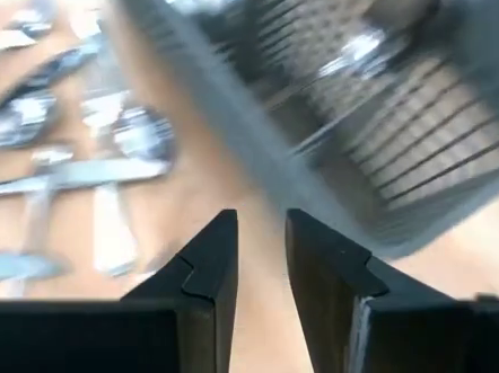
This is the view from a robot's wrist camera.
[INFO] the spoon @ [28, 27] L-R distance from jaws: left: 204 millimetres
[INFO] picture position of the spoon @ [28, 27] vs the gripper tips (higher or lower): higher
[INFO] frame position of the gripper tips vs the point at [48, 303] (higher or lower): higher
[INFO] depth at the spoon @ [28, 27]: 353 millimetres
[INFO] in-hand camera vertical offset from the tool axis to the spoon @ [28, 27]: up: 59 millimetres
